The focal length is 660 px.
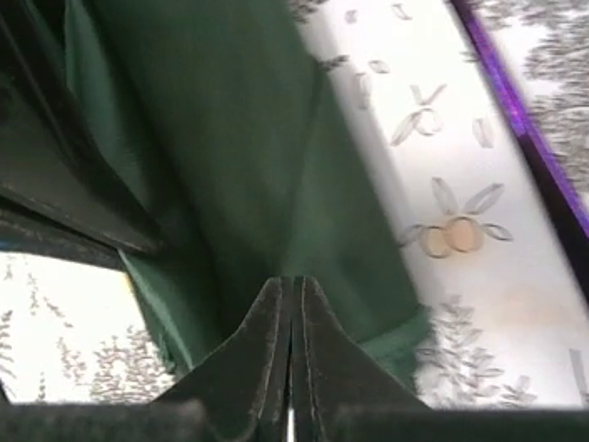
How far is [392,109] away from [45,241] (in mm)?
95

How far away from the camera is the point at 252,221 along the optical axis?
20.2 centimetres

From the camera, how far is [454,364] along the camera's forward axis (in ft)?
0.603

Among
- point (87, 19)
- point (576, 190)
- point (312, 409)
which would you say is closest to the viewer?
point (312, 409)

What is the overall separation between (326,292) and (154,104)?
0.082 m

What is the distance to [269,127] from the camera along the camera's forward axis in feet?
0.632

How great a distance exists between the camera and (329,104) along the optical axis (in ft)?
0.608

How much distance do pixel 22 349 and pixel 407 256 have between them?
7.45 inches

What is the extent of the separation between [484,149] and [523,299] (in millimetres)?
40

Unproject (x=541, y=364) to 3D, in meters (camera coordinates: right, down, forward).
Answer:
(0.065, 0.037, 0.171)

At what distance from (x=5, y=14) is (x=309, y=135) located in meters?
0.084

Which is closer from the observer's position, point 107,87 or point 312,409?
point 312,409

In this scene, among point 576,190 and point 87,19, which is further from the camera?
point 87,19

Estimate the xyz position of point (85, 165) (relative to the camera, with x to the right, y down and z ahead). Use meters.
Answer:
(-0.046, -0.012, 0.144)

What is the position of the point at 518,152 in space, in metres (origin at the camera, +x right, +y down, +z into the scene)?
(0.056, -0.017, 0.163)

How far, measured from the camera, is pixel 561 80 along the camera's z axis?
154 mm

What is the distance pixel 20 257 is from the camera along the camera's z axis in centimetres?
27.5

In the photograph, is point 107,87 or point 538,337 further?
point 107,87

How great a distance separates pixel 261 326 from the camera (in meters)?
0.112

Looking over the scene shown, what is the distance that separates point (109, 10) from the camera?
0.213 metres

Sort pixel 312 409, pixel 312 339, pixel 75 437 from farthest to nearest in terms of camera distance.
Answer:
1. pixel 312 339
2. pixel 312 409
3. pixel 75 437

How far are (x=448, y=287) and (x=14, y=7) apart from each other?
0.128 meters

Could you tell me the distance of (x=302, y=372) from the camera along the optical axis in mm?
93
